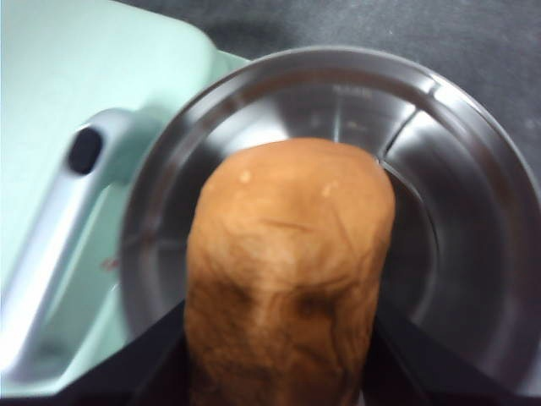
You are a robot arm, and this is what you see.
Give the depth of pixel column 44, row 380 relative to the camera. 192 millimeters.
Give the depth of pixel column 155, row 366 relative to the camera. 75 millimeters.
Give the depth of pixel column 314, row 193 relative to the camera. 73 millimeters.
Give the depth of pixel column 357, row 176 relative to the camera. 76 millimeters.
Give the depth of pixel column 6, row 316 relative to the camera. 168 millimeters.
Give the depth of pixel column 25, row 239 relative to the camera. 170 millimeters.
